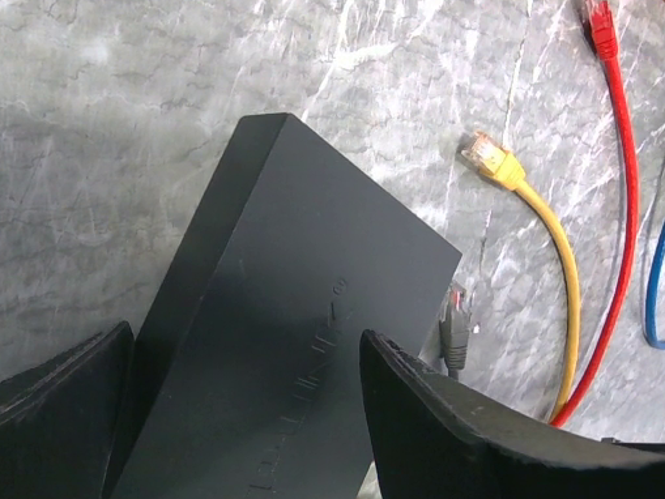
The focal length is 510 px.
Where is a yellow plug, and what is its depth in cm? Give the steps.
Location: (495, 163)
Edge pixels: (485, 175), (504, 150)
Size in pixels = √((504 - 485)² + (175 - 150)²) = 31 px
Physical size ≈ 1.3 cm
Distance from the camera = focal length · physical size / size in pixels = 510 · 1.3 / 31 = 21.4 cm
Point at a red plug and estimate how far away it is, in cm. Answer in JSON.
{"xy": [597, 11], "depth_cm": 25.6}
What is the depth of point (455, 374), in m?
0.24
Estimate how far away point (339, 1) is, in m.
0.17
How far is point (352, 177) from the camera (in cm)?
15.6
